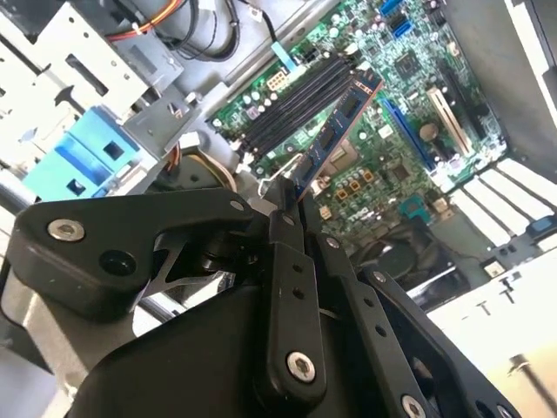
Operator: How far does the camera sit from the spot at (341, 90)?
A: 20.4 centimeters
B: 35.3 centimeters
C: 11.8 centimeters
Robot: B
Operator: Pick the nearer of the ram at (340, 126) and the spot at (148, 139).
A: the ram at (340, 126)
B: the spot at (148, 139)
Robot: A
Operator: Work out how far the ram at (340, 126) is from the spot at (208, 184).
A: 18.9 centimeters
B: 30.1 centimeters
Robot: B
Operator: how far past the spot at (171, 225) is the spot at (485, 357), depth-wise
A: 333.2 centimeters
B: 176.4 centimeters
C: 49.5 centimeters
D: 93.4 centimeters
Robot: C
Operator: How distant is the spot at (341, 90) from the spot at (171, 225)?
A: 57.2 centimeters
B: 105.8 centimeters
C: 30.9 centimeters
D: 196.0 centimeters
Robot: C
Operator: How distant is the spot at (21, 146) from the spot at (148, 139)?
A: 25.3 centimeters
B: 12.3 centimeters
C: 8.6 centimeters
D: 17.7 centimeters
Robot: C
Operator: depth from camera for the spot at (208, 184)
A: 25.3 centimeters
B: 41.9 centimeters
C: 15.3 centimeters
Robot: B
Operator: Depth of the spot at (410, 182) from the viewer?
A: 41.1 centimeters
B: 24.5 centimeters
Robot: A
